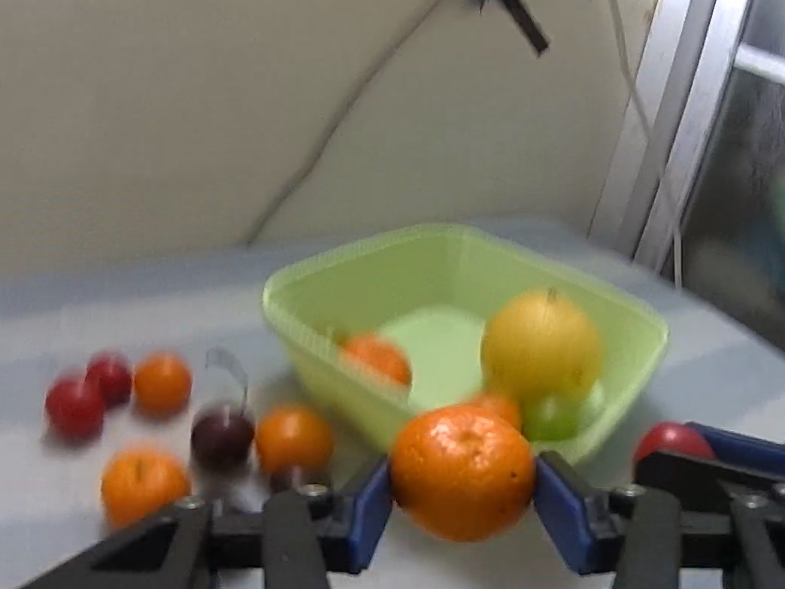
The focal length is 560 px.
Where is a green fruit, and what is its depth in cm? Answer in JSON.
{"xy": [552, 420], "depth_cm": 25.9}
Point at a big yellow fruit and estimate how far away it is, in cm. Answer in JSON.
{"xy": [543, 345], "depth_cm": 26.5}
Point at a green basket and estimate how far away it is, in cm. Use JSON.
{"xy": [426, 288], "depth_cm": 36.1}
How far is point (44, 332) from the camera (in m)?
0.267
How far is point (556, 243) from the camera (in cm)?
54.4
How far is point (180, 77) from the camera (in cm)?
32.4
